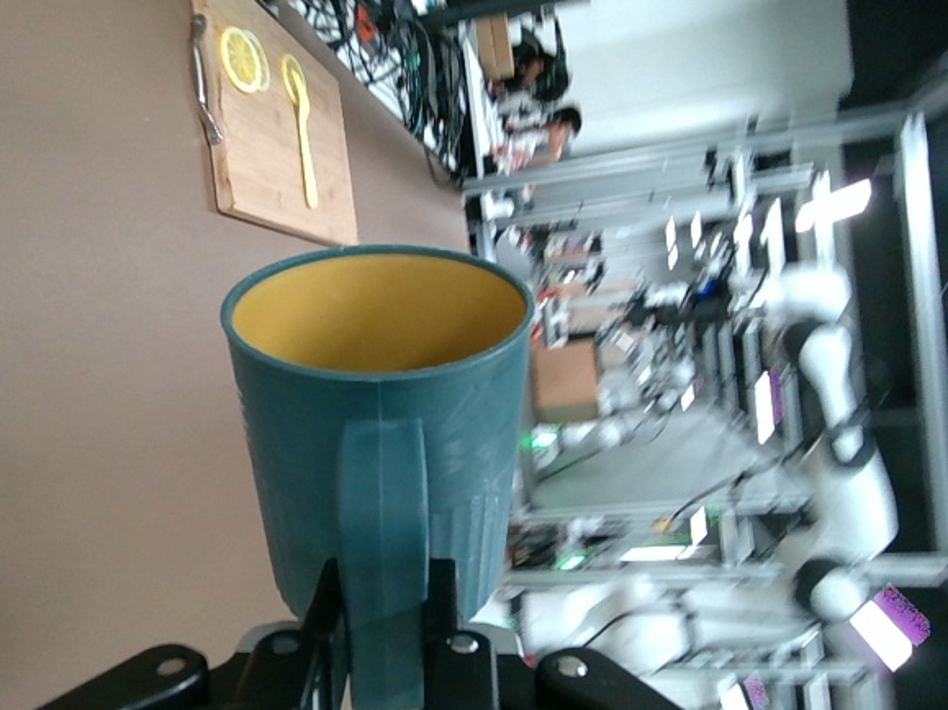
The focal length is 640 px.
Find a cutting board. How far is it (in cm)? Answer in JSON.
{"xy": [257, 175], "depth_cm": 63.0}
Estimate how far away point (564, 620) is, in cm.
115.4
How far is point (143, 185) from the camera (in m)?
0.483
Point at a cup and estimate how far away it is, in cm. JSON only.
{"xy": [379, 355], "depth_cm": 21.6}
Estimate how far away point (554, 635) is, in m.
1.149
